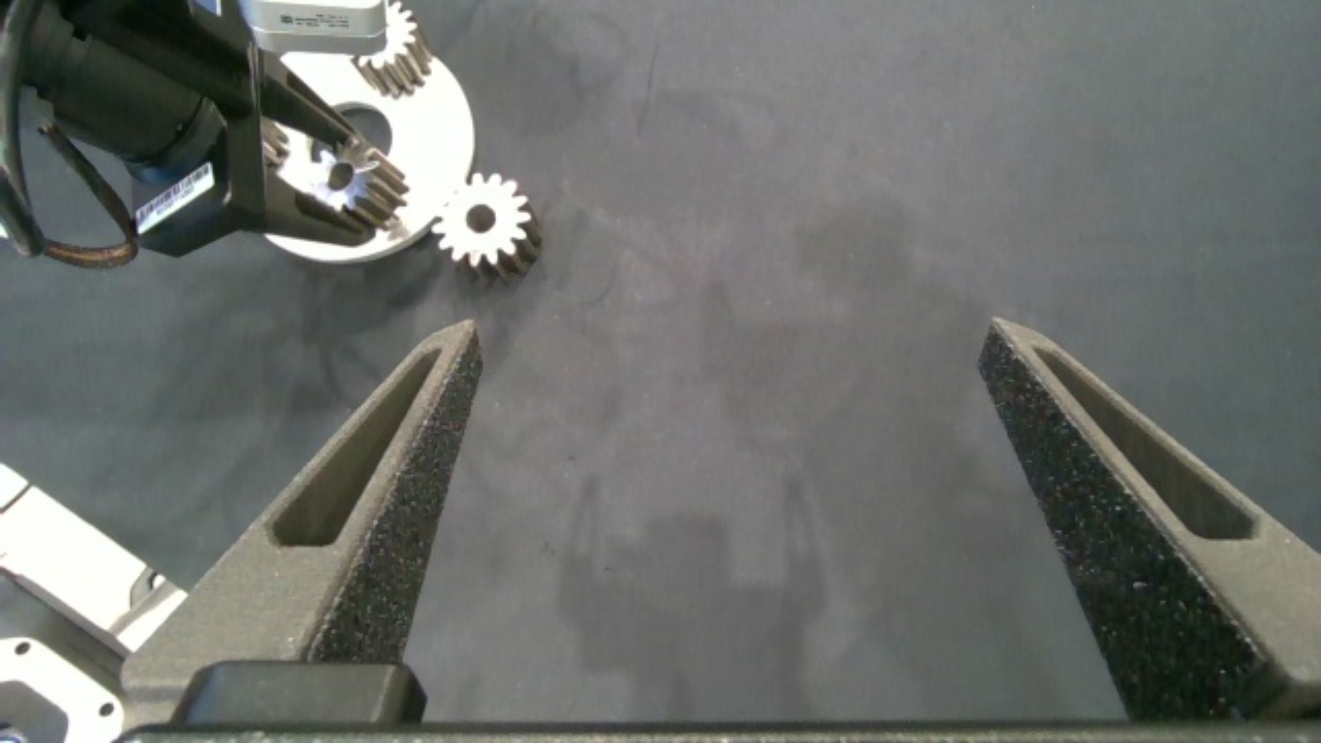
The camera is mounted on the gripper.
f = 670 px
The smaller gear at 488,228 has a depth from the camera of 36.5 cm.
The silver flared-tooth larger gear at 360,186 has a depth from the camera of 33.6 cm.
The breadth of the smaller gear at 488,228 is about 5.4 cm.
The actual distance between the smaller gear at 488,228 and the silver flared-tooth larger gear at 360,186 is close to 6.6 cm.
